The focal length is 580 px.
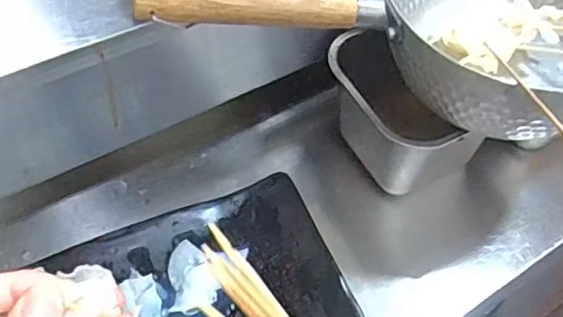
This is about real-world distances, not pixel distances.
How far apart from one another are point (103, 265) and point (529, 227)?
13.73 inches

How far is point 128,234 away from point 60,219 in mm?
79

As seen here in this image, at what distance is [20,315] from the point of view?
267mm

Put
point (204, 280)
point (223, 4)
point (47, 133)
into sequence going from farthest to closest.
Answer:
point (47, 133) → point (204, 280) → point (223, 4)

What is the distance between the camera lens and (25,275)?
280 millimetres

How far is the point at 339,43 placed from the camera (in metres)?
0.469

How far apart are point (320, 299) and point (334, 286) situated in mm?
14

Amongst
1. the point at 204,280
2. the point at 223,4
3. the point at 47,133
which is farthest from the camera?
the point at 47,133

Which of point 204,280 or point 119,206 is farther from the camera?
point 119,206

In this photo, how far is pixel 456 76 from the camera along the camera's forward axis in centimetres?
36.0

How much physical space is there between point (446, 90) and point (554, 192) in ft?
0.678

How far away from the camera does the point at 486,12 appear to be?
1.504 feet

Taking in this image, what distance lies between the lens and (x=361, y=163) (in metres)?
0.518

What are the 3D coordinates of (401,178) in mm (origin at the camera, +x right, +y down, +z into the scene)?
(101, 16, 483)

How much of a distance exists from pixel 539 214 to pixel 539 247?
31 millimetres

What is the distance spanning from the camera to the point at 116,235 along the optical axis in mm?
461

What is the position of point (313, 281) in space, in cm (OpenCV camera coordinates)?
(2.5, 9.2, 44.2)

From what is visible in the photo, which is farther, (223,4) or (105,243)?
(105,243)

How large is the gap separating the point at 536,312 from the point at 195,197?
88.9cm

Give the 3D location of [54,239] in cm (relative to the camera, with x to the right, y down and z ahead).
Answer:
(-18.5, 6.6, 49.3)

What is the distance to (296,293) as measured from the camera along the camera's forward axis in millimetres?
443

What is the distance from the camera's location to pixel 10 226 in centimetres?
49.8
